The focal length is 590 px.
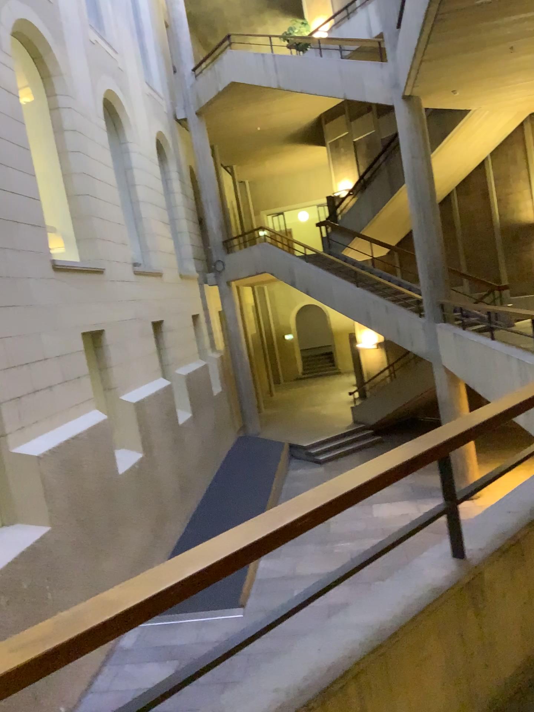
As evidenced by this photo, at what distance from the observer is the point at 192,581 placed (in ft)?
4.27

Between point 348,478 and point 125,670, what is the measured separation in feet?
2.47

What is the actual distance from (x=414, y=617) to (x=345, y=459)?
0.51m

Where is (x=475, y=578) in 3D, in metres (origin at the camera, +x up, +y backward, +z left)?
(-0.78, -1.99, -0.71)

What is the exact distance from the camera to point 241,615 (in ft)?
4.83

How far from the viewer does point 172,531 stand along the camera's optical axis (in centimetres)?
147

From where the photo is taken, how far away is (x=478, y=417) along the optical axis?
6.94 ft

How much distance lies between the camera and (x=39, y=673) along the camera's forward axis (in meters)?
1.08

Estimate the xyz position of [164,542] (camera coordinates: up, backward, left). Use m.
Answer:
(-0.47, -1.42, 0.24)

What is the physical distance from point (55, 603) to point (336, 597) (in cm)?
95

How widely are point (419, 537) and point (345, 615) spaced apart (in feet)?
1.31

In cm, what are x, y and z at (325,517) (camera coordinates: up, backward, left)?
(-46, -160, -16)

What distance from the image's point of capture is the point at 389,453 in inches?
72.4

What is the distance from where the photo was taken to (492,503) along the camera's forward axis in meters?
2.39

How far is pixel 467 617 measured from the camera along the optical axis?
195 cm

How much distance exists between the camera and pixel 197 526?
1.50 metres
